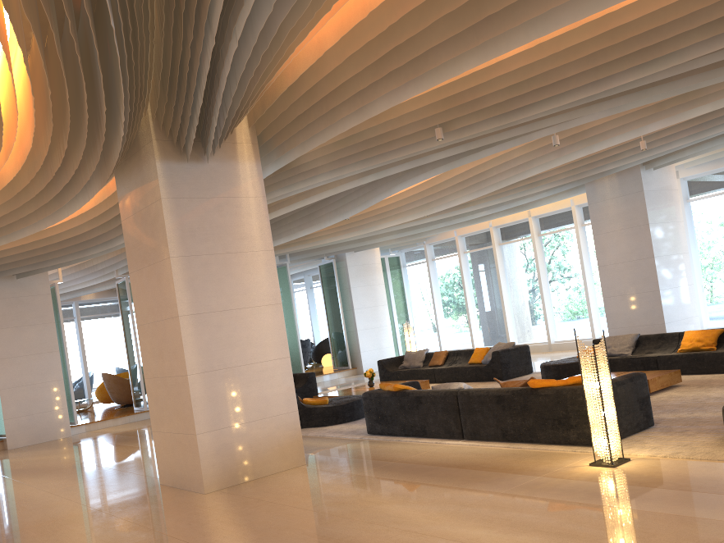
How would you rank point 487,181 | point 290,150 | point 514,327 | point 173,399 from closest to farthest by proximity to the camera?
1. point 173,399
2. point 290,150
3. point 487,181
4. point 514,327

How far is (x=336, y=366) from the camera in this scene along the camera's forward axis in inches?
847

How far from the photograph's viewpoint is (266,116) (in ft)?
26.9

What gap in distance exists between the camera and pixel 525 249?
1907cm

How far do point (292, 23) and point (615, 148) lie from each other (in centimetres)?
826

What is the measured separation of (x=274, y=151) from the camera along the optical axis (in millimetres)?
8764

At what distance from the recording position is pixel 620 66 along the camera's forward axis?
714 cm

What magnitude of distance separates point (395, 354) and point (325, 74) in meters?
15.4

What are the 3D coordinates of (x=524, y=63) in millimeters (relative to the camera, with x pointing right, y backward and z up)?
(1633, -7340, 2092)

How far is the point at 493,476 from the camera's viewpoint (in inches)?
248

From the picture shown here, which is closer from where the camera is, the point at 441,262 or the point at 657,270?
the point at 657,270

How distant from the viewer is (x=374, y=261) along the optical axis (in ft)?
70.8

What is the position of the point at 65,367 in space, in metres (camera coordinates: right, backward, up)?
(-6.62, -16.57, -2.15)

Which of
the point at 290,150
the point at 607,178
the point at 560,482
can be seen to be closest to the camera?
the point at 560,482

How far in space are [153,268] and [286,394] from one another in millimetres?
2032

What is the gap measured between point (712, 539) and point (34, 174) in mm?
8100

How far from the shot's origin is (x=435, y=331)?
72.6ft

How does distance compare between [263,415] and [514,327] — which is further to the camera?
[514,327]

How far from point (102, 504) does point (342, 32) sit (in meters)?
5.51

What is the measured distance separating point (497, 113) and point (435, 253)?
13787 millimetres

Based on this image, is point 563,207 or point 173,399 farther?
point 563,207

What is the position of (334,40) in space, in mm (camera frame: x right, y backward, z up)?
(-231, -6321, 1970)

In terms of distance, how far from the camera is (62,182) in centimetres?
896
